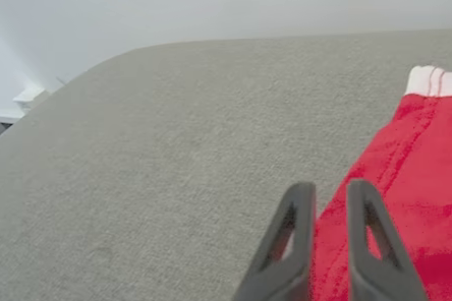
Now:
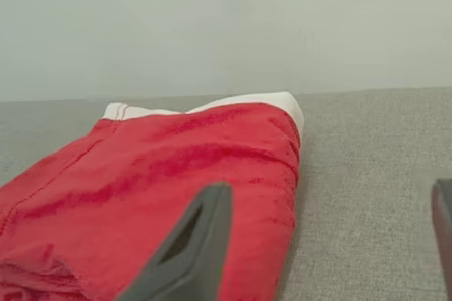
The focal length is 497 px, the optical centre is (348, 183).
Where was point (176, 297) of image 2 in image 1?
on the gripper
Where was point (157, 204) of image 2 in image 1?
out of view
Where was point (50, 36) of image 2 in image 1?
out of view
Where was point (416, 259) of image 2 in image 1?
out of view
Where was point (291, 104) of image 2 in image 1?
out of view
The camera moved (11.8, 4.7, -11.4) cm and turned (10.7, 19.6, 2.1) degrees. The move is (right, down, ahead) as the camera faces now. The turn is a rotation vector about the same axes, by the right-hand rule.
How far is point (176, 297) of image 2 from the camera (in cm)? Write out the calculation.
In image 1: it moves with the camera, so can't triangulate
Depth ≈ 8.1 cm
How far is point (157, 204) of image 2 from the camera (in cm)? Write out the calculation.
In image 1: out of view, so can't triangulate
Depth ≈ 26.0 cm
